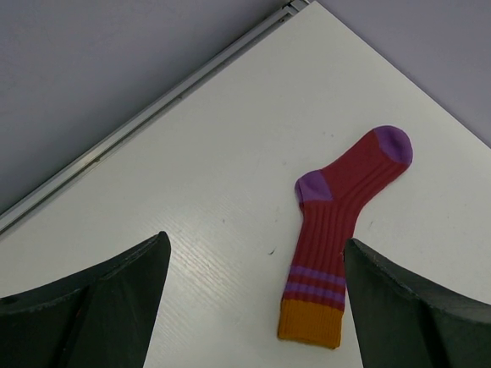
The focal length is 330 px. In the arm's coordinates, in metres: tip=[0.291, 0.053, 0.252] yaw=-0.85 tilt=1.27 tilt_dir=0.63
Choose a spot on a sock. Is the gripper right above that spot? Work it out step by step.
Sock: pixel (333, 194)
Where the gripper would land: (205, 297)
Error right in the picture ≈ 0.155 m
Error up in the picture ≈ 0.137 m
Picture right, in the arm's axes = (cos(yaw), sin(yaw)) = (cos(-0.85), sin(-0.85)) = (0.660, -0.751)
Picture up, in the arm's axes = (-sin(yaw), cos(yaw)) = (0.751, 0.660)
Move = error right × picture right + error up × picture up = 0.155 × (0.660, -0.751) + 0.137 × (0.751, 0.660) = (0.205, -0.026) m
New position = tip + move = (0.291, 0.053) + (0.205, -0.026) = (0.496, 0.027) m
Length of the move = √(0.205² + (-0.026)²) = 0.207 m
Lined up (within 0.02 m)? 0.207 ≥ 0.02, so no
